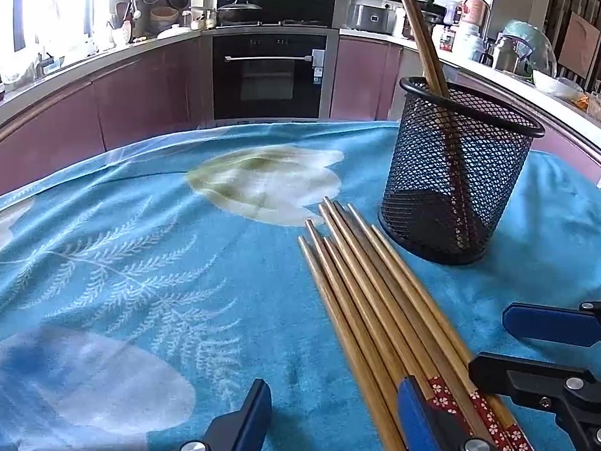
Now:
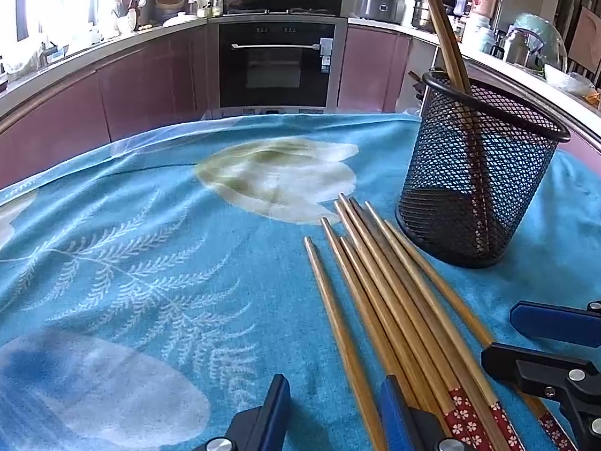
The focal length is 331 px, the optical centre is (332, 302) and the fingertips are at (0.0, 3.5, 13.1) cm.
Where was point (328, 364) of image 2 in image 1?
[309, 355]
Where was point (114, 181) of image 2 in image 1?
[109, 188]
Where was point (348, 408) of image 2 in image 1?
[328, 396]
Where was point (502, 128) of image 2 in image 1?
[479, 129]
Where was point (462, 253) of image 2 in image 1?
[442, 251]
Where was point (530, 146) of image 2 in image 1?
[505, 145]
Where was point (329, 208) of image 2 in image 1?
[314, 211]
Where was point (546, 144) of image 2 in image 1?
[520, 140]
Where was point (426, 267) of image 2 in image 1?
[407, 265]
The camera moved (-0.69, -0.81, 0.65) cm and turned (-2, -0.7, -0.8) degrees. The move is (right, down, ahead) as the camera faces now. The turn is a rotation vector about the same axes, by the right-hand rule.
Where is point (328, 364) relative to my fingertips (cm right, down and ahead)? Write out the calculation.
Same point in image 1: (309, 355)
Lens distortion: small
Without the rotation = (309, 355) rotated by (2, 0.7, 0.8) degrees = (313, 343)
Parallax in y = 343 - 364 = -21 px
Pixels from centre = 343 - 302 = 41 px
Depth = (focal length * move down - pixels from centre * move ahead) / parallax = (331 * (-0.81) - 41 * 0.65) / (-21) = (-268.11 - 26.65) / (-21) = -294.76 / (-21) = 14.0 cm
Right of the camera = (x - centre x) * depth / focal length = (328 - 332) * 14.0 / 331 = -0.2 cm
Down from the camera = (y - centre y) * depth / focal length = (364 - 302) * 14.0 / 331 = 2.6 cm
From the fingertips = (right, down, depth) - fingertips = (-0.2, 2.6, 14.0) - (0.0, 3.5, 13.1) = (-0.2, -0.9, 0.9) cm
Between the fingers? maybe
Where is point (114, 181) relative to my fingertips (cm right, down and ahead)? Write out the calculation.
Same point in image 1: (109, 188)
Lens distortion: too large to triangulate
Estimated depth ≈ 20.7 cm
Right of the camera ≈ -17.3 cm
Down from the camera ≈ -9.6 cm
From the fingertips = (right, down, depth) - fingertips = (-17.3, -9.6, 20.7) - (0.0, 3.5, 13.1) = (-17.3, -13.1, 7.6) cm
Between the fingers? no
